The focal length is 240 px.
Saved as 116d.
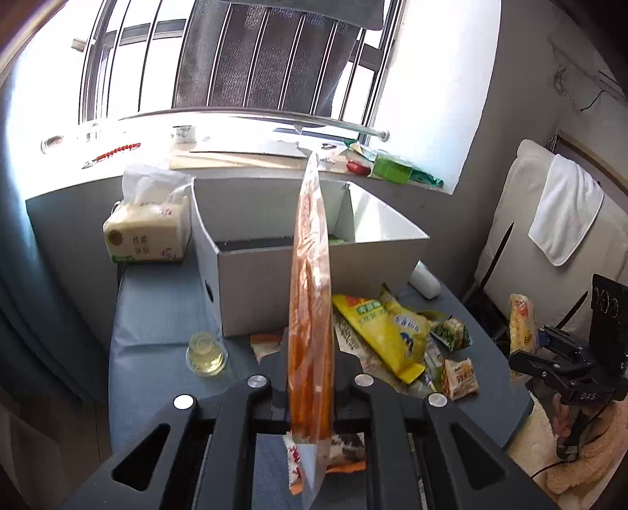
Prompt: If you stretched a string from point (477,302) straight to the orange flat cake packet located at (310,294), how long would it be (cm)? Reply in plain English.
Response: Best guess: 148.9 centimeters.

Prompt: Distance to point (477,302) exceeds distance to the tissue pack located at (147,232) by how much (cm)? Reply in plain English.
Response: Point (477,302) sits 88.8 centimeters further back.

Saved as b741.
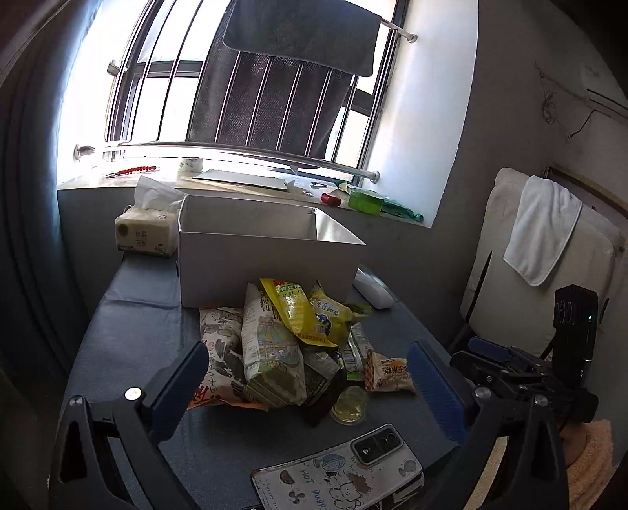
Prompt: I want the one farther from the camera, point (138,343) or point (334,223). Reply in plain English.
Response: I think point (334,223).

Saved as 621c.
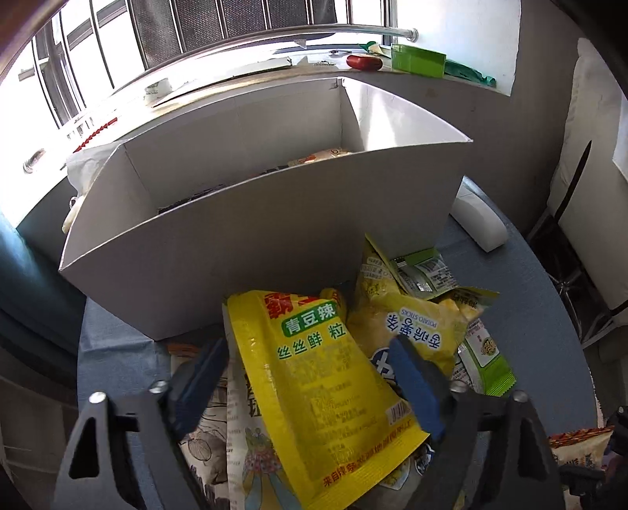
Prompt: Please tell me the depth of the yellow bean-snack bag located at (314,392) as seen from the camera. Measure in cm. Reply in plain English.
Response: I'd say 9.4 centimeters.

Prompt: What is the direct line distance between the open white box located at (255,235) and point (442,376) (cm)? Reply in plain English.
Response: Estimated: 11.0 centimeters.

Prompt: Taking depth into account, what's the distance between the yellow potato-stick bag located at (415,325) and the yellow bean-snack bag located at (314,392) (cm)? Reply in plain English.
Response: About 6.1 centimeters, straight-line.

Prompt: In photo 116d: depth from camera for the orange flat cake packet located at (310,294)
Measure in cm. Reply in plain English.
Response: About 8.2 centimeters from the camera.

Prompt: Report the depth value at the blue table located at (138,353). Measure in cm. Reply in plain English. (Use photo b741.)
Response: Around 22.4 centimeters.

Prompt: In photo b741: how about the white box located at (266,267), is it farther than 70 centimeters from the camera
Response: No.

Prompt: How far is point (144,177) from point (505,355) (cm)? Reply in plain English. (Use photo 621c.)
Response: The distance is about 43.7 centimeters.

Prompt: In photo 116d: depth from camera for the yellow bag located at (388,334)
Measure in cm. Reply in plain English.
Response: The depth is 22.2 centimeters.

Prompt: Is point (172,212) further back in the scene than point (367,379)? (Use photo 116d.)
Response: Yes.

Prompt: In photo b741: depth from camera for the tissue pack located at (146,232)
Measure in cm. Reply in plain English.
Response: The depth is 38.2 centimeters.

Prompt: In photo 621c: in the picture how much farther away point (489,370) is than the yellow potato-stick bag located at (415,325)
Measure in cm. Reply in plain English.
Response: That's about 2.0 centimeters.

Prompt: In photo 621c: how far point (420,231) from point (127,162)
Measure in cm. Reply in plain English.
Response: roughly 32.6 centimeters

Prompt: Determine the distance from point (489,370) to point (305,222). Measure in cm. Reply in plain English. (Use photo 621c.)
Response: Around 17.2 centimeters, point to point.

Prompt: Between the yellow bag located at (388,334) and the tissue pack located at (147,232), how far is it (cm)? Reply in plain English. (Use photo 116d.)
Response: About 33.7 centimeters.

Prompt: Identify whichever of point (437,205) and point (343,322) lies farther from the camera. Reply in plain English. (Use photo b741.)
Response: That would be point (437,205).

